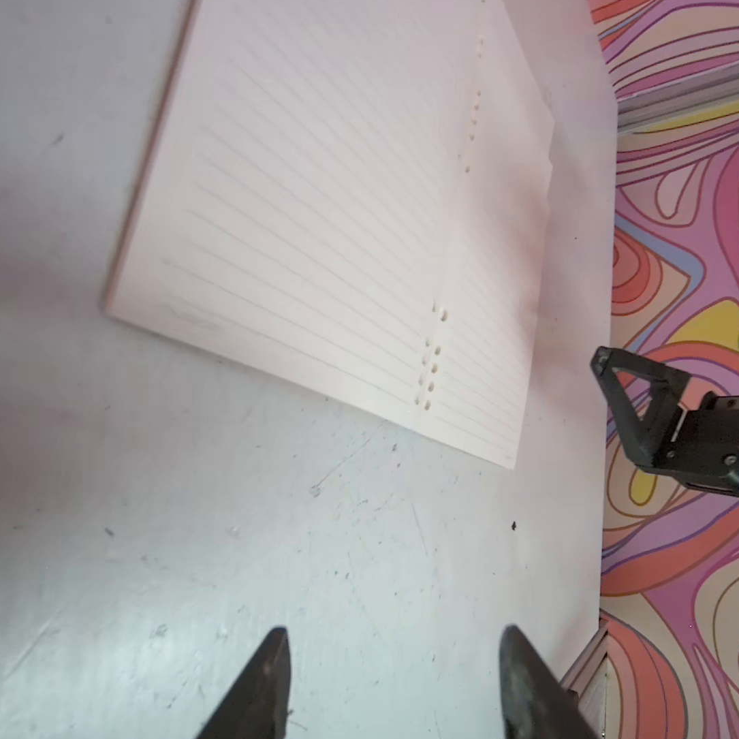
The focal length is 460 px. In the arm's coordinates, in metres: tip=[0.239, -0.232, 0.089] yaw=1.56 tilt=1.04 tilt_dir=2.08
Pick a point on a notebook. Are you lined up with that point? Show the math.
Notebook: at (336, 231)
Going straight down, the gripper lands at: (183, 569)
Offset right in the image ≈ 0.064 m
Offset up in the image ≈ 0.111 m
Image right, in the arm's axes = (cos(yaw), sin(yaw)) = (cos(1.56), sin(1.56)) = (0.011, 1.000)
Image up, in the arm's axes = (-sin(yaw), cos(yaw)) = (-1.000, 0.011)
Move = offset right × image right + offset up × image up = 0.064 × (0.011, 1.000) + 0.111 × (-1.000, 0.011) = (-0.110, 0.065) m
New position = tip + move = (0.239, -0.232) + (-0.110, 0.065) = (0.129, -0.167) m
Distance to move = √((-0.110)² + 0.065²) = 0.128 m
Lined up (within 0.02 m)? 0.128 ≥ 0.02, so no
